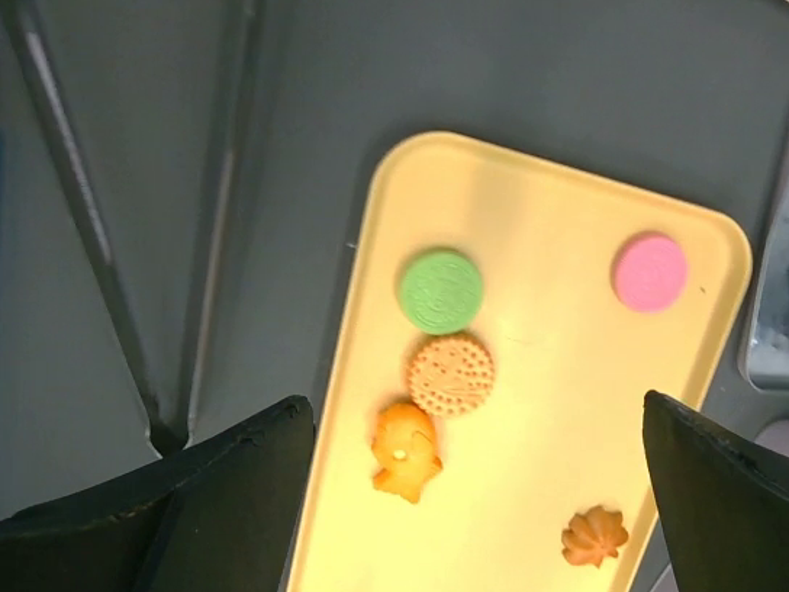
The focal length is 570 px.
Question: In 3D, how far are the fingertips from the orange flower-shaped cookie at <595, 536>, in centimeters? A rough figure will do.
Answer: The gap is 25 centimeters.

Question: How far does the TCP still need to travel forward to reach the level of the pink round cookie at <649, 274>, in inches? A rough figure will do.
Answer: The pink round cookie at <649, 274> is 6 inches ahead.

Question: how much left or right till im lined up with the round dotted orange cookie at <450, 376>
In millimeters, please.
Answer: From here, 14 millimeters to the left.

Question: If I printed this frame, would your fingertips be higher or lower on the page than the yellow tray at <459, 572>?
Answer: In the frame, the fingertips appear higher than the yellow tray at <459, 572>.

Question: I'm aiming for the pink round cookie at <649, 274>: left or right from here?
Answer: I'd say right.

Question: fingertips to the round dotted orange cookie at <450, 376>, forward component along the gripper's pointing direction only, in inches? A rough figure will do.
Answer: 4 inches forward.

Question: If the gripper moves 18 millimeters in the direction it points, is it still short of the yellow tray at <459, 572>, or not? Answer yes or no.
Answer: yes

